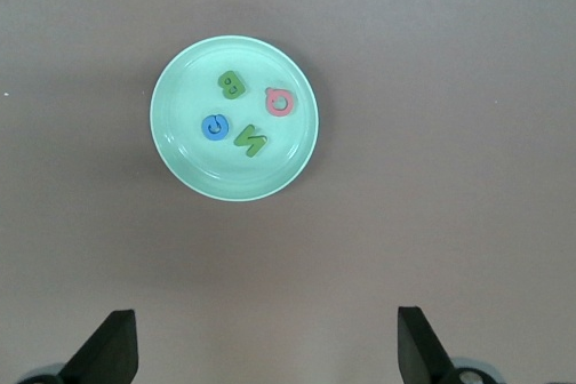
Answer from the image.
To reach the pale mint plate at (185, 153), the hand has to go left.
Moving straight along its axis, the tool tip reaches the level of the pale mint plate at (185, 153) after 389 millimetres.
